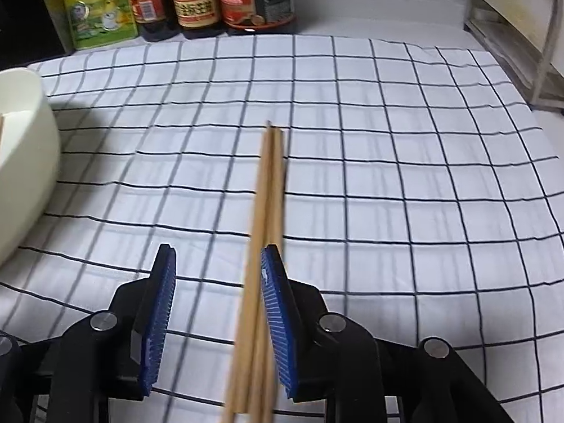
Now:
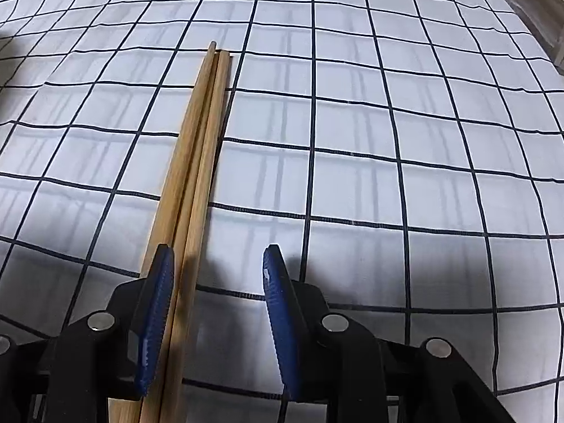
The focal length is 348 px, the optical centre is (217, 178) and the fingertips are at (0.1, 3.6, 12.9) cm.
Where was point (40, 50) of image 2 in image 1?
[122, 123]
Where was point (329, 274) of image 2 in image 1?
[363, 296]
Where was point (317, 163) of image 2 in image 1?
[350, 208]
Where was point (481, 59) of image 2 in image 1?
[467, 113]
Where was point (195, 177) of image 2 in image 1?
[272, 222]
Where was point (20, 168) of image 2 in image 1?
[132, 218]
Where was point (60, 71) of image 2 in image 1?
[147, 142]
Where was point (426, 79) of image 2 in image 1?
[424, 137]
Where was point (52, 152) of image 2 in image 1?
[158, 206]
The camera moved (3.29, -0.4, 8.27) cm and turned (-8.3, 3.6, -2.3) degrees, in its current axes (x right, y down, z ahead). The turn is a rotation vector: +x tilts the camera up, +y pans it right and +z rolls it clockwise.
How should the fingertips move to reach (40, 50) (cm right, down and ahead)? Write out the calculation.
Same point in image 1: (122, 123)
Lens distortion: too large to triangulate
Depth by eye ≈ 26.0 cm
Right of the camera ≈ -15.5 cm
Down from the camera ≈ -11.1 cm
From the fingertips = (right, down, depth) − fingertips = (-15.5, -11.1, 26.0) − (0.1, 3.6, 12.9) = (-15.6, -14.7, 13.1) cm
Between the fingers? no
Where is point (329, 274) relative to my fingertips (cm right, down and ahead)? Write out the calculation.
Same point in image 1: (363, 296)
Lens distortion: too large to triangulate
Depth by eye ≈ 13.5 cm
Right of the camera ≈ 4.6 cm
Down from the camera ≈ 4.0 cm
From the fingertips = (right, down, depth) − fingertips = (4.6, 4.0, 13.5) − (0.1, 3.6, 12.9) = (4.5, 0.4, 0.6) cm
Between the fingers? maybe
